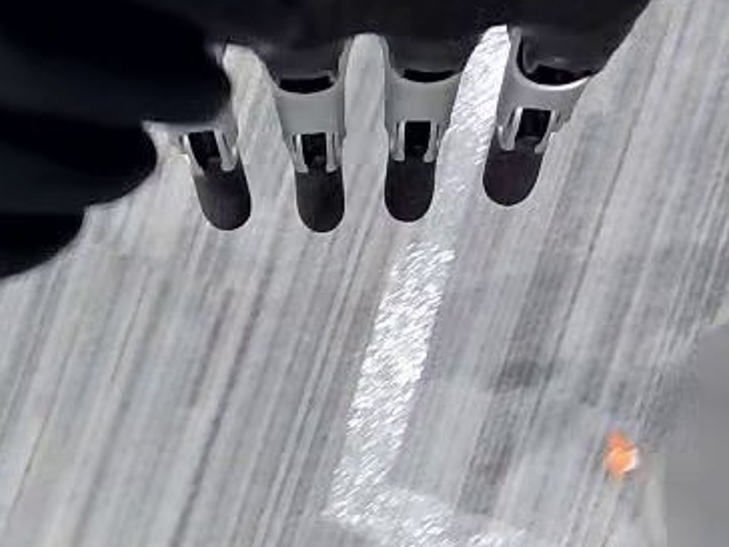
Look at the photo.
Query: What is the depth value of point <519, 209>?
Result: 582 mm
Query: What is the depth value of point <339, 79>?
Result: 132 mm
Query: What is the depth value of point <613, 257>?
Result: 563 mm
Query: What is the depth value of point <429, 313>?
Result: 574 mm
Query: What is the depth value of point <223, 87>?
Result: 73 mm
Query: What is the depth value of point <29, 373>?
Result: 618 mm
